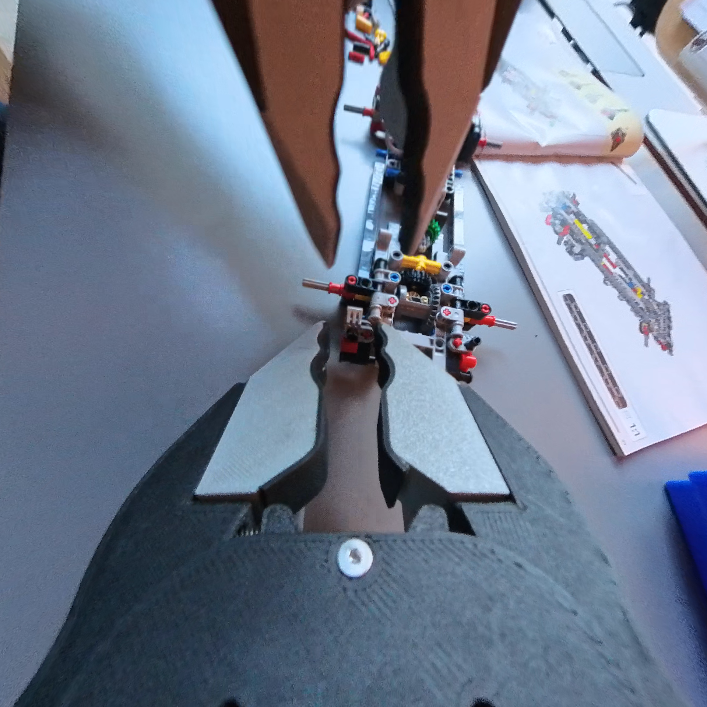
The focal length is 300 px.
> How far from the camera would you say the grey table at [134, 267] is? In inches, please. Return JSON.
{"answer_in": 6.6}
> Check whether the distance from the camera to the instruction booklet at [612, 306] exceeds 21 inches. Return JSON.
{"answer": false}
> How far does the camera sit from pixel [650, 465]? In inches, please. Return JSON.
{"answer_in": 7.6}
> So which is further, the toy-brick model at [413, 298] or pixel [123, 632]? Return JSON.
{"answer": "toy-brick model at [413, 298]"}
> what is distance of pixel [155, 51] to the camera
In inches, please. Return JSON.
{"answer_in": 9.0}
> Estimate how far the instruction booklet at [612, 306] lies from the grey table at [134, 267] in the physical scene. In inches, please. Return JSON.
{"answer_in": 13.1}
